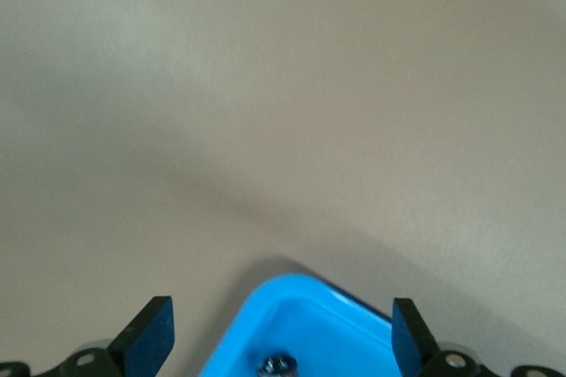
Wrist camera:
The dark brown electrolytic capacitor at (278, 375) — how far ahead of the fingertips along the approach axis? 3.1 inches
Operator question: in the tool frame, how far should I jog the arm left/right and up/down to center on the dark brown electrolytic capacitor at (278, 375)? 0.3 inches to the left, then 3.1 inches down
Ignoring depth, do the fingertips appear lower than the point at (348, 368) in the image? no
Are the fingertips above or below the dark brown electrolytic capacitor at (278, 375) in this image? above
